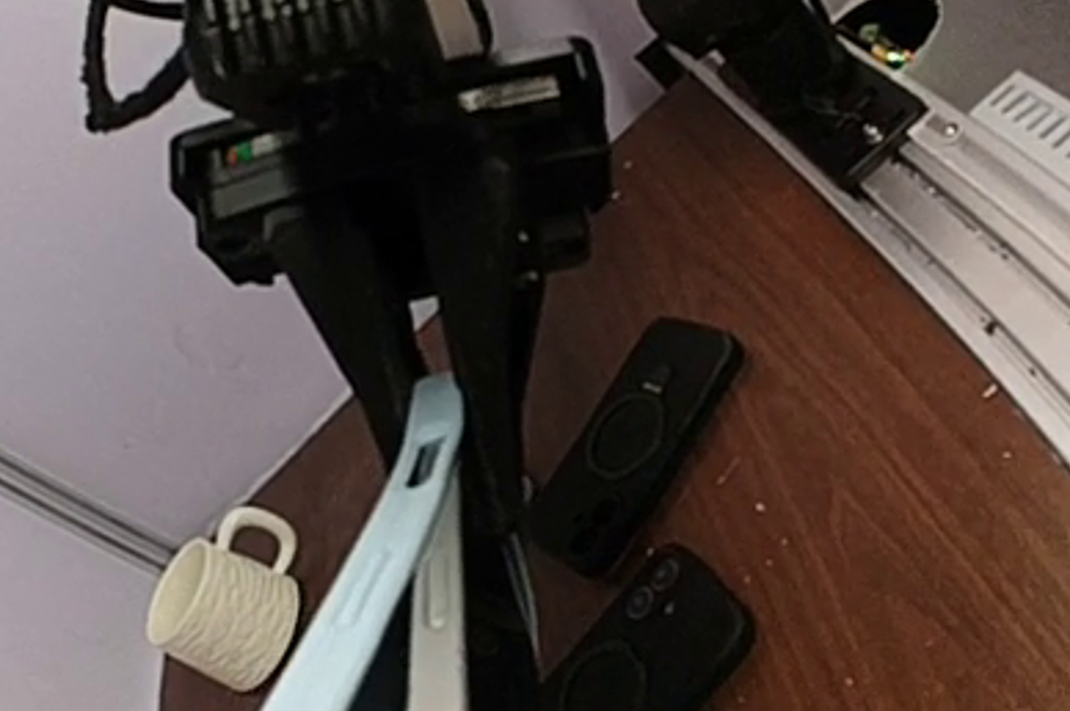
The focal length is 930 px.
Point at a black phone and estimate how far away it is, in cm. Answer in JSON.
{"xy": [619, 467], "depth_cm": 49.1}
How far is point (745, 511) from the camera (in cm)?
42.6
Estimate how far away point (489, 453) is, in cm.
18.8
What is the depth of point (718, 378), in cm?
47.3
